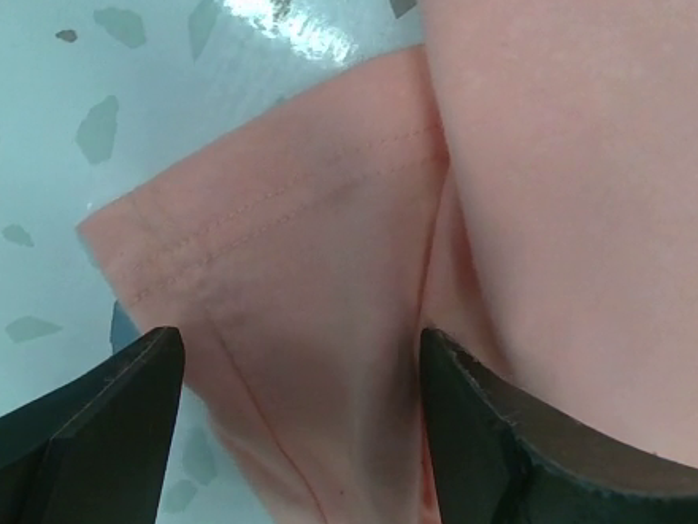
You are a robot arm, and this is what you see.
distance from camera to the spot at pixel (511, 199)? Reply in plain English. It's roughly 143 mm from the lens.
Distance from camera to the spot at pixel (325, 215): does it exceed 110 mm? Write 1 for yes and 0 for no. 1
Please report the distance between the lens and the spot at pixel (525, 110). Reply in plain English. 140 mm.
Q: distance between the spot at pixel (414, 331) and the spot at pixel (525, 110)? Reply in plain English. Somewhere around 58 mm.
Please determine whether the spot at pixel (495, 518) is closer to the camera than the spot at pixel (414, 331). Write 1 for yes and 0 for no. 1
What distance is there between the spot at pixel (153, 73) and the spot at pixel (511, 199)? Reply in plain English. Roughly 90 mm.
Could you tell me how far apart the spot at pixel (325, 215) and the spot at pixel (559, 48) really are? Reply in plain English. It's about 65 mm.
